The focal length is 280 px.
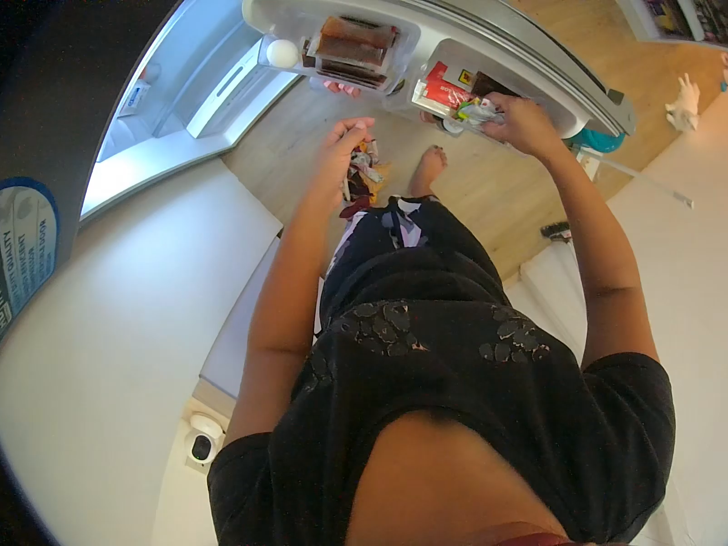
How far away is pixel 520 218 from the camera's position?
1220 mm

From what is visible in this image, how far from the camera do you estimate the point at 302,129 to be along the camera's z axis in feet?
3.37

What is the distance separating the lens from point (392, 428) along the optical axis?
15.8cm

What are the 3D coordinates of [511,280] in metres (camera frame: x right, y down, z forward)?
(0.778, 0.037, 1.335)

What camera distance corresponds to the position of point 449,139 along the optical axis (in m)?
1.03

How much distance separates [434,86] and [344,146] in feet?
0.58

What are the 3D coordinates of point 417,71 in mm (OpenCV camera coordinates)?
(64, -274, 303)

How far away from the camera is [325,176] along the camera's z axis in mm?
316

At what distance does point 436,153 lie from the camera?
39.93 inches

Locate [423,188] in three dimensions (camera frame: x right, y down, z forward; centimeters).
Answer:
(23.3, -34.1, 107.4)

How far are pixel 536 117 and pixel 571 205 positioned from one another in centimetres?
11.8

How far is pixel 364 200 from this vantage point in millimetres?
363

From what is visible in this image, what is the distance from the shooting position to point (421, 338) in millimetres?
191

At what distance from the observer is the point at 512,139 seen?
28.7 centimetres

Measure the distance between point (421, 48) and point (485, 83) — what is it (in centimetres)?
15.8

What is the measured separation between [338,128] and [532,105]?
25.3 cm
